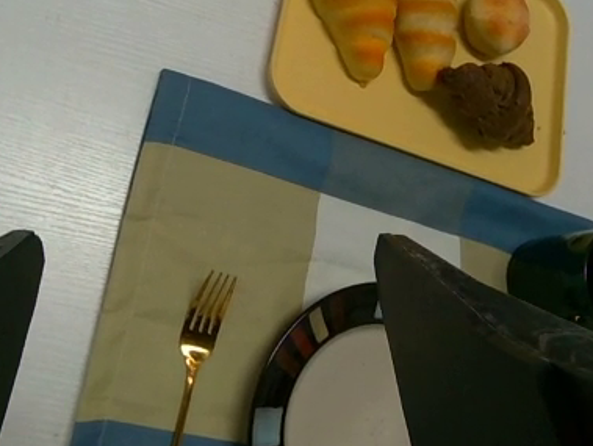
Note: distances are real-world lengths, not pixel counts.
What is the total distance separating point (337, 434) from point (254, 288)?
0.406ft

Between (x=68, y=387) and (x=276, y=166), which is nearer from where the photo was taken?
(x=68, y=387)

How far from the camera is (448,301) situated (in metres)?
0.106

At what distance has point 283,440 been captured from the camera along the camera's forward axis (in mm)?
447

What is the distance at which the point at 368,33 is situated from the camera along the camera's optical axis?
1.652 ft

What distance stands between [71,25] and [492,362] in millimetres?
420

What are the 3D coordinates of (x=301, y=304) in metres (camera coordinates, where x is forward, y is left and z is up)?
(0.478, -0.003, -0.061)

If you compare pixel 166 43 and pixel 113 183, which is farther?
pixel 166 43

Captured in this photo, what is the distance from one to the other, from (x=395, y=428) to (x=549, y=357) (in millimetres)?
441

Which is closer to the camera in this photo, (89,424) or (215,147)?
(89,424)

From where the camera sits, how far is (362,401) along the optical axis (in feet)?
1.593

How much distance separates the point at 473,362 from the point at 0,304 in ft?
0.297

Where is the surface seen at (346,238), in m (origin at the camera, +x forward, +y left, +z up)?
(0.503, -0.039, -0.012)

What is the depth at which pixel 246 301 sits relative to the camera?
459 mm

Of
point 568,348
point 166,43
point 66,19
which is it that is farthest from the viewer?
point 166,43

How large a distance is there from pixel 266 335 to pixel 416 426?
13.52 inches

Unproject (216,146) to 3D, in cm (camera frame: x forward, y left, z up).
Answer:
(46.1, 6.1, 5.8)

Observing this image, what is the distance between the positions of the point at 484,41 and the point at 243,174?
0.892 ft

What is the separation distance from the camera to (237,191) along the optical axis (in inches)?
18.27

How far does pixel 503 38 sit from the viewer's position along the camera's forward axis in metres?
0.571

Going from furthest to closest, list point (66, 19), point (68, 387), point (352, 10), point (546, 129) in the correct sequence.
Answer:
point (546, 129) → point (352, 10) → point (66, 19) → point (68, 387)

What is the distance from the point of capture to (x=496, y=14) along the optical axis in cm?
56.6

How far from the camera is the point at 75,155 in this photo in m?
0.417
